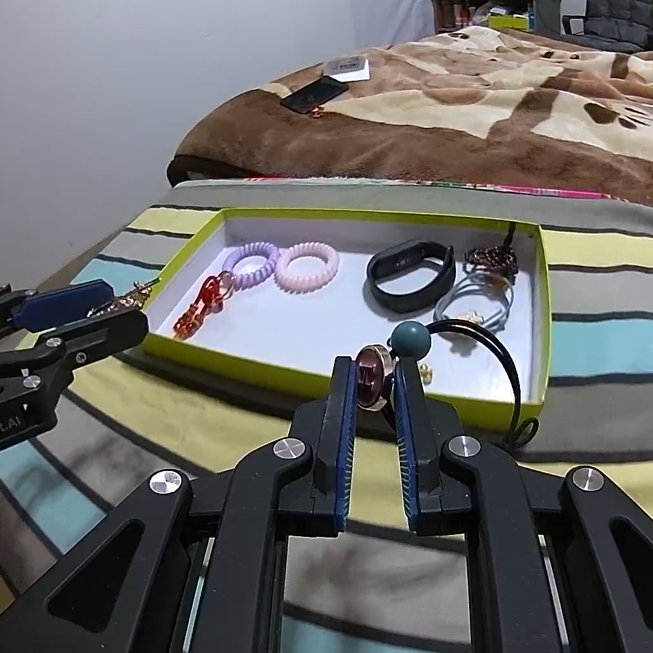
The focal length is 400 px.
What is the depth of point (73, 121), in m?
1.073
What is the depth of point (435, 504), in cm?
6.3
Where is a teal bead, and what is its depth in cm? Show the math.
Location: (411, 342)
Edges: (390, 336), (430, 342)
Apparent size = √((430 - 390)² + (342 - 336)²) = 40 px
Real size ≈ 1.3 cm
Distance = focal length · real size / apparent size = 400 · 1.3 / 40 = 13.0 cm
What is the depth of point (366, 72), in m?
0.919
